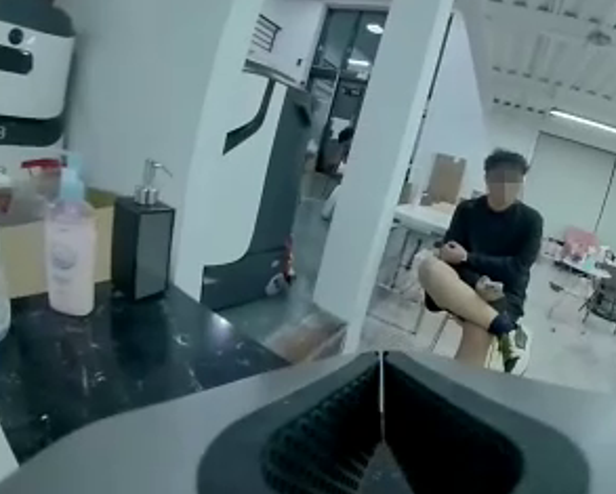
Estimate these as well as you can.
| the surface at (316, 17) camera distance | 637.8 centimeters |
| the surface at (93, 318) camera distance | 37.6 centimeters |
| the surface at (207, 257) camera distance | 124.7 centimeters |
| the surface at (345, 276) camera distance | 155.9 centimeters |
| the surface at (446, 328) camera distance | 225.0 centimeters |
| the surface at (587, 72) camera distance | 245.3 centimeters |
